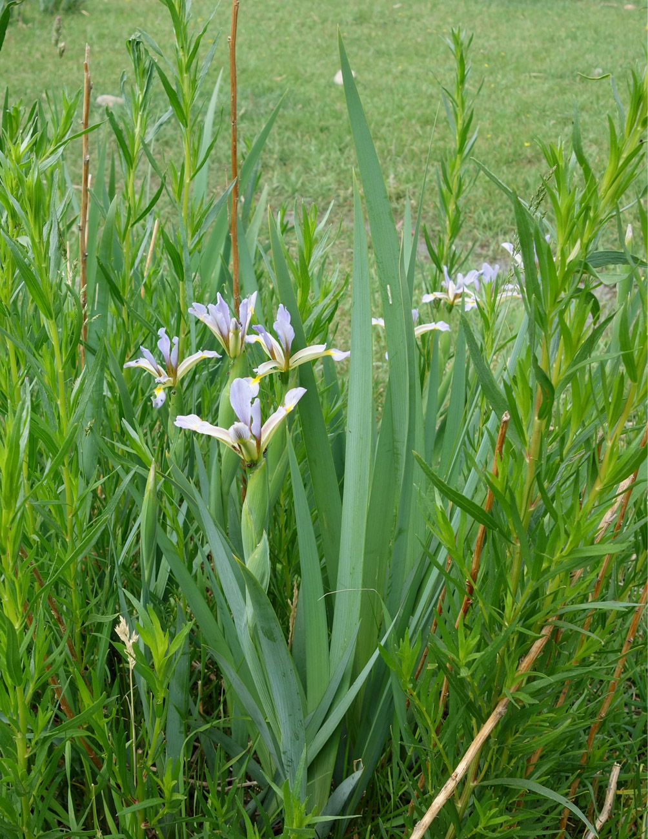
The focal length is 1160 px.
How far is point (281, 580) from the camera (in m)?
0.767
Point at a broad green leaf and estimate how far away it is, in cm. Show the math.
Location: (355, 451)
Edge pixels: (343, 685), (355, 186)
Span in pixels = sqrt((355 - 343)^2 + (685 - 186)^2) = 499 px
Physical span: about 28.3 cm
Depth = focal length * physical span / span in pixels = 1160 * 28.3 / 499 = 65.8 cm
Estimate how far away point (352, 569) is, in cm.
63.8
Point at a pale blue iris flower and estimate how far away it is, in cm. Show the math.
Location: (246, 422)
Edge pixels: (179, 427), (303, 395)
Span in pixels = sqrt((303 - 179)^2 + (427 - 395)^2) = 128 px
Physical span: about 7.0 cm
Depth = focal length * physical span / span in pixels = 1160 * 7.0 / 128 = 63.4 cm
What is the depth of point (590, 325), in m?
0.514
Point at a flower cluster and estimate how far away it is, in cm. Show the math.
Location: (240, 387)
Edge pixels: (126, 362), (347, 358)
Span in pixels = sqrt((347 - 126)^2 + (362 - 358)^2) = 221 px
Physical span: about 12.7 cm
Depth = focal length * physical span / span in pixels = 1160 * 12.7 / 221 = 66.7 cm
